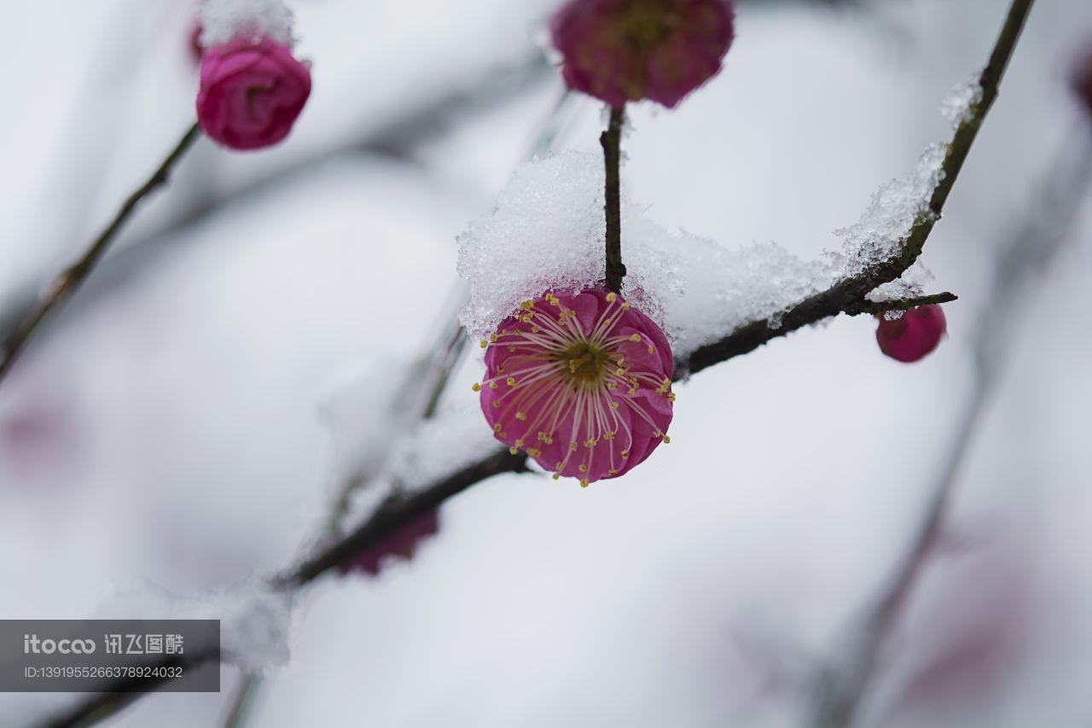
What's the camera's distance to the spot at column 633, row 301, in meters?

roughly 0.128 m

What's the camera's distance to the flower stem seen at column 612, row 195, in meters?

roughly 0.106 m

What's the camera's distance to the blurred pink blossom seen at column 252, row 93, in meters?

roughly 0.156 m

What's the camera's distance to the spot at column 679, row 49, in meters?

roughly 0.103 m

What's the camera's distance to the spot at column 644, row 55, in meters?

roughly 0.102 m

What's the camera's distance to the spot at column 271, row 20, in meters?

roughly 0.158 m

